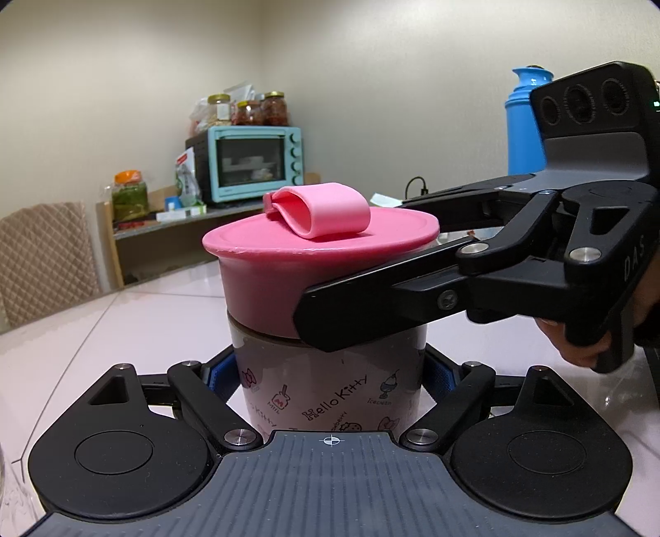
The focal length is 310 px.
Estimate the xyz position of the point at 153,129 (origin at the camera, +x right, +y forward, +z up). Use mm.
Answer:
(-736, 1023, 591)

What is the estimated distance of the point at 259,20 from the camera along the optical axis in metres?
1.228

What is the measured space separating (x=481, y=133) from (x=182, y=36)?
4.361 ft

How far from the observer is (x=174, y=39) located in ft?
3.149

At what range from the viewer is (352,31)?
96.1cm

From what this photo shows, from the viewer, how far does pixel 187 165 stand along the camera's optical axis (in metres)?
1.003

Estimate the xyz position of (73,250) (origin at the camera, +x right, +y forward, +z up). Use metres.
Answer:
(-0.882, 0.780, 0.074)

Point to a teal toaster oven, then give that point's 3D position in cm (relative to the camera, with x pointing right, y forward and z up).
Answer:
[256, 163], at (-30.2, 115.8, 43.3)

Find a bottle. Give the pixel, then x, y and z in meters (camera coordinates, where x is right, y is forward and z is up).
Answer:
(326, 364), at (-0.002, 0.087, -0.026)

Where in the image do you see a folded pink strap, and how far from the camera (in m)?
(326, 211), 0.085 m

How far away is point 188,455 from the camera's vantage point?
2.07 inches

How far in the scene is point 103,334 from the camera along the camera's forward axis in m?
0.299

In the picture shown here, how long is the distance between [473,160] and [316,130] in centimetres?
66.8

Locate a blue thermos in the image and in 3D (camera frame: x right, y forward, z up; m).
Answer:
(522, 124), at (0.291, 0.368, 0.226)

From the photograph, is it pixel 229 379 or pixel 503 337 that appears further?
pixel 503 337

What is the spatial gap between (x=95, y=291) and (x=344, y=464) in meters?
1.150

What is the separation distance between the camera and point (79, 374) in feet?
0.717

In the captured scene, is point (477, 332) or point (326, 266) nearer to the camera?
point (326, 266)

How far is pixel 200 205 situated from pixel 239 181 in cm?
17.6

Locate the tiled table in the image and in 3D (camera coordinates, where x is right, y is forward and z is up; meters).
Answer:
(124, 331), at (-0.254, 0.312, -0.071)

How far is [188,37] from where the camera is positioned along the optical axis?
3.294 ft

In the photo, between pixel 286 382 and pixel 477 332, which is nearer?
pixel 286 382
